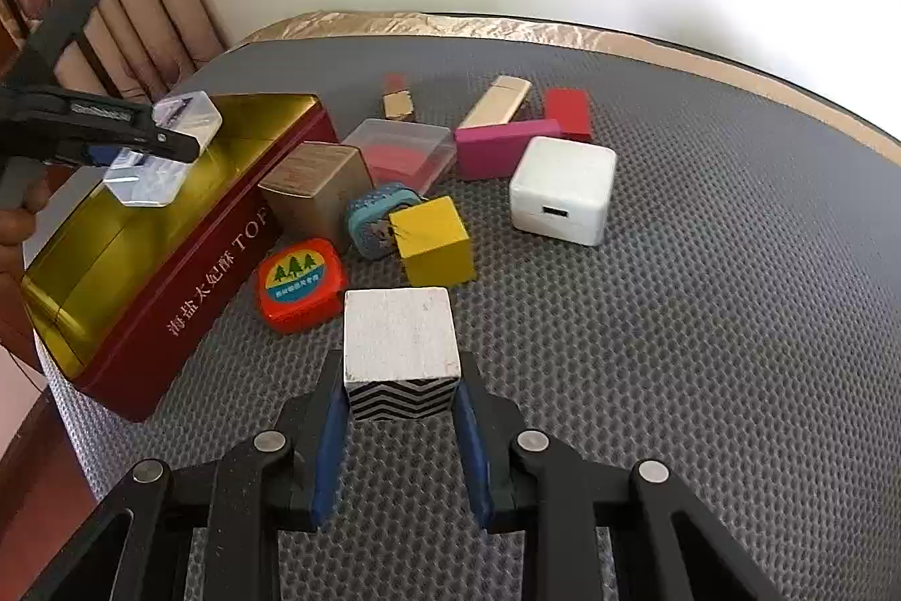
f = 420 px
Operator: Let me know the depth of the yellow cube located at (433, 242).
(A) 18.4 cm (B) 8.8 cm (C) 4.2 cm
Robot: A
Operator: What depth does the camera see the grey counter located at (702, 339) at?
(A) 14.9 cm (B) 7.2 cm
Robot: A
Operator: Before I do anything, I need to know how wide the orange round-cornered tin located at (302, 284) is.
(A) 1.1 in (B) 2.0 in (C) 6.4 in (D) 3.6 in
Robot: B
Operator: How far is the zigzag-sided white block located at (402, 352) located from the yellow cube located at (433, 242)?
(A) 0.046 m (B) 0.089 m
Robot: B
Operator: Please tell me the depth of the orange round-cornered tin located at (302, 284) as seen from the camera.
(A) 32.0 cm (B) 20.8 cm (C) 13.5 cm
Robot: B
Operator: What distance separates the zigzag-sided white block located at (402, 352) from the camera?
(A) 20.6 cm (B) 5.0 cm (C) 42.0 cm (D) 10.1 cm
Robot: D
